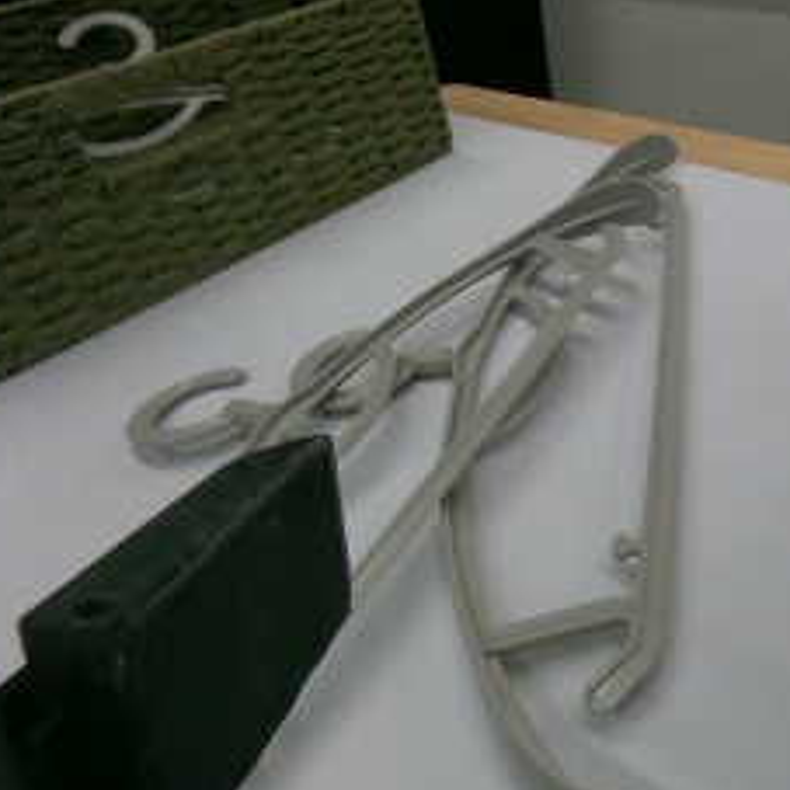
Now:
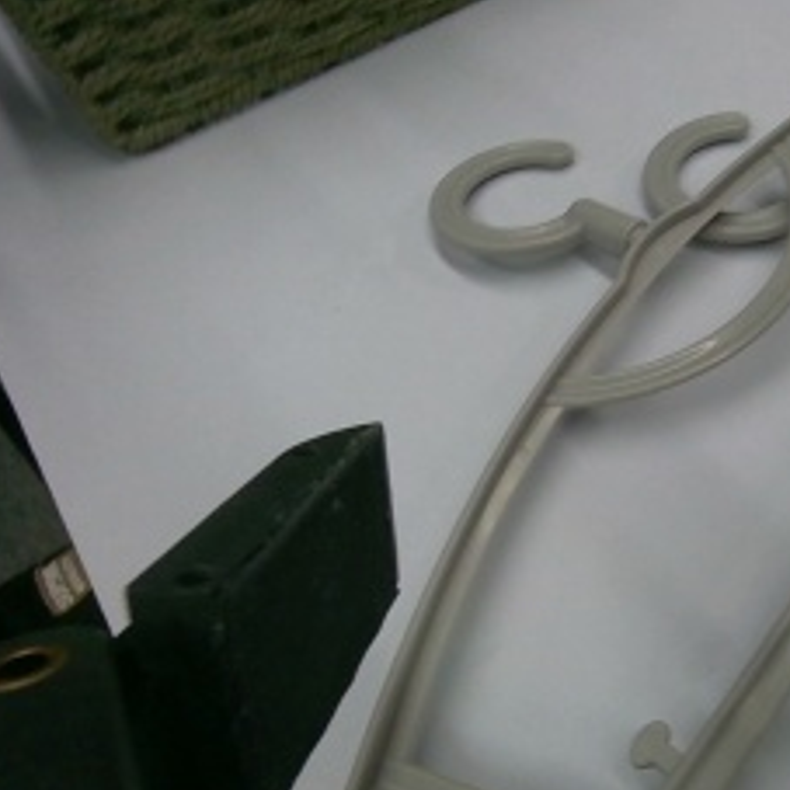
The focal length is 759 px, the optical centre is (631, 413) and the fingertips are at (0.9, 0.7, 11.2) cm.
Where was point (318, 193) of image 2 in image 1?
[43, 433]
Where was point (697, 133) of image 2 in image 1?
[331, 346]
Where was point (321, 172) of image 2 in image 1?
[49, 418]
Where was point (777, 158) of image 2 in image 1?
[374, 349]
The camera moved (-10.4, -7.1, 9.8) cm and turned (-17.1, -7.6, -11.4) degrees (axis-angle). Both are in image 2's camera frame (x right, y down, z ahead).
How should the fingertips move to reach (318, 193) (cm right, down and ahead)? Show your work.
Match in image 1: (43, 433)
Lens distortion: small
Without the rotation = (43, 433) rotated by (17.1, 7.6, 11.4) degrees = (191, 105)
Parallax in x = 191 - 318 = -127 px
Pixels from centre = 191 - 631 = -440 px
Depth = (focal length · move right - pixels from centre · move ahead) / parallax = (759 · (-10.4) - (-440) · 9.8) / (-127) = (-7893.6 - (-4312)) / (-127) = -3581.6 / (-127) = 28.2 cm
Right of the camera = (x - centre x) · depth / focal length = (318 - 631) · 28.2 / 759 = -11.6 cm
Down from the camera = (y - centre y) · depth / focal length = (193 - 413) · 28.2 / 759 = -8.2 cm
From the fingertips = (right, down, depth) - fingertips = (-11.6, -8.2, 28.2) - (0.9, 0.7, 11.2) = (-12.5, -8.9, 17.0) cm
Between the fingers? no
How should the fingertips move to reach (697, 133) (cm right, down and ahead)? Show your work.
Match in image 1: (331, 346)
Lens distortion: small
Without the rotation = (331, 346) rotated by (17.1, 7.6, 11.4) degrees = (465, 61)
Parallax in x = 465 - 697 = -232 px
Pixels from centre = 465 - 631 = -166 px
Depth = (focal length · move right - pixels from centre · move ahead) / parallax = (759 · (-10.4) - (-166) · 9.8) / (-232) = (-7893.6 - (-1626.8)) / (-232) = -6266.8 / (-232) = 27.0 cm
Right of the camera = (x - centre x) · depth / focal length = (697 - 631) · 27.0 / 759 = 2.3 cm
Down from the camera = (y - centre y) · depth / focal length = (133 - 413) · 27.0 / 759 = -10.0 cm
From the fingertips = (right, down, depth) - fingertips = (2.3, -10.0, 27.0) - (0.9, 0.7, 11.2) = (1.4, -10.7, 15.8) cm
Between the fingers? no
